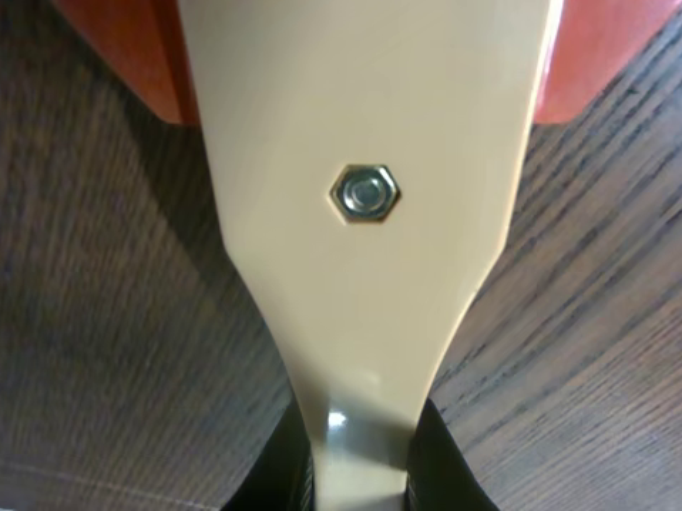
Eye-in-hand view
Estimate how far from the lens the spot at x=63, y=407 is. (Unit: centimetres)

Roughly 10.0 centimetres from the viewpoint.

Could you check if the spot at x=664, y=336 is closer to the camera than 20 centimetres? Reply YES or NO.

YES

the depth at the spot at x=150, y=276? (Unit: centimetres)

The depth is 7.9 centimetres.

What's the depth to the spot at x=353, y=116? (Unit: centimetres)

It's about 5.2 centimetres away.

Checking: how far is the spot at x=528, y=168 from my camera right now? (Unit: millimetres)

66 millimetres from the camera.

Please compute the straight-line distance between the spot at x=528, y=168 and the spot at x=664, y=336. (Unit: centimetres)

approx 4.6 centimetres

